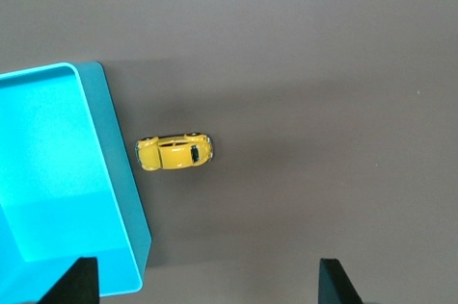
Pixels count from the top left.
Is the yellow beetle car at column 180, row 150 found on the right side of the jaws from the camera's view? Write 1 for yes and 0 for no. 0
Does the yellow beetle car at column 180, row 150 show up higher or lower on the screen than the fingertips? higher
